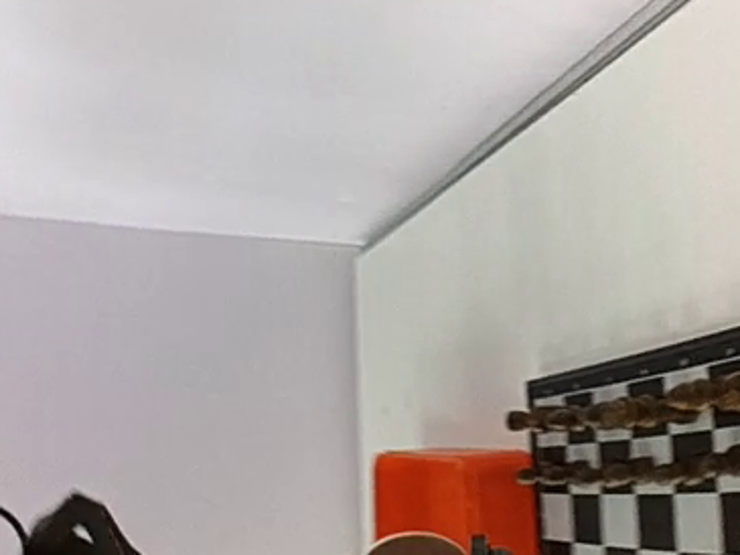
[INFO] depth reading for pixel <384, 211> (millimetres): 797
[INFO] camera depth of pixel <704, 541> (millimetres): 303
[INFO] 3D distance between pixel <704, 541> and pixel <410, 98> (millimetres): 387
[INFO] estimated depth of pixel <410, 98> (millimetres): 539
[INFO] pixel <384, 211> → pixel <144, 527> length (millimetres): 462
